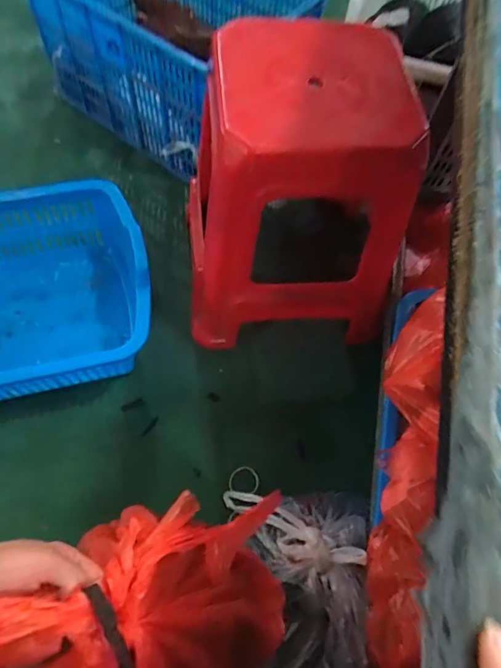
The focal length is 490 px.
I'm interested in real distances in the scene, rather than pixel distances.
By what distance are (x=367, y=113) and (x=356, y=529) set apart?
63.4cm

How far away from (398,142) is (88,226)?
66.0 cm

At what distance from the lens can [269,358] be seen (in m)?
1.04

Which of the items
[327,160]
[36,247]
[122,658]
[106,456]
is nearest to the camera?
[122,658]

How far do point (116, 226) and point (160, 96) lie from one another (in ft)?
1.13

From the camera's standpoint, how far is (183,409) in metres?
0.99

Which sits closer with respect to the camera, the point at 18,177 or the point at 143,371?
the point at 143,371

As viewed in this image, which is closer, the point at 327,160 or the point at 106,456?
the point at 327,160

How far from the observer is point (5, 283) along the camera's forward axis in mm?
1054

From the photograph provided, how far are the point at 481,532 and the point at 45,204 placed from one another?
1.00 m

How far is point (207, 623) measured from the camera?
476 millimetres

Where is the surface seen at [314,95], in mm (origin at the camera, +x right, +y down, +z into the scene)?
(98, -366, 757)

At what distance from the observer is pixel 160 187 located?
4.074ft

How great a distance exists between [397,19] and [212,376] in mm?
1237

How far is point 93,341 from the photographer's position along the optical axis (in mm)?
1015

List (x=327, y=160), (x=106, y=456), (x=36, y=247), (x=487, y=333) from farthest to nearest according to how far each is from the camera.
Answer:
(x=36, y=247) → (x=106, y=456) → (x=327, y=160) → (x=487, y=333)

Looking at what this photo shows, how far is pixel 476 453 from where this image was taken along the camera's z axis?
19.7 cm

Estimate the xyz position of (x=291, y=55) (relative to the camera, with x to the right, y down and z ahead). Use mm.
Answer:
(66, -447, 794)

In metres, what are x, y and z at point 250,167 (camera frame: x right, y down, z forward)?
(0.000, -0.231, 0.684)

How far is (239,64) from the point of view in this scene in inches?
30.37

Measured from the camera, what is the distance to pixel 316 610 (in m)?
0.74

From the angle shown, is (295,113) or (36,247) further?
(36,247)

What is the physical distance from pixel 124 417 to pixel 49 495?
0.613 ft
